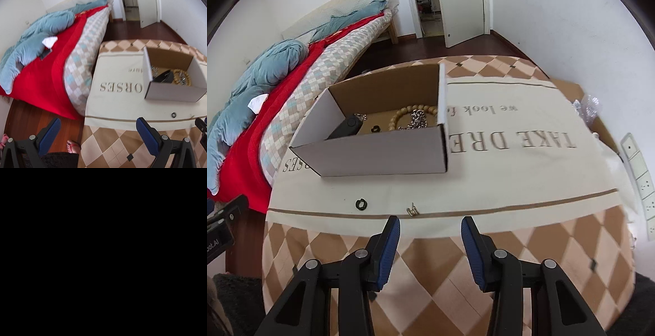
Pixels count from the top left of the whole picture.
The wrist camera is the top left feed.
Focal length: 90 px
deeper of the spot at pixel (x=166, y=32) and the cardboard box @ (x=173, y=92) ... The spot at pixel (x=166, y=32).
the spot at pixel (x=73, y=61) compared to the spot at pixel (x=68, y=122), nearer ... The spot at pixel (x=73, y=61).
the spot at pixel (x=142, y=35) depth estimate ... 124.1 centimeters.
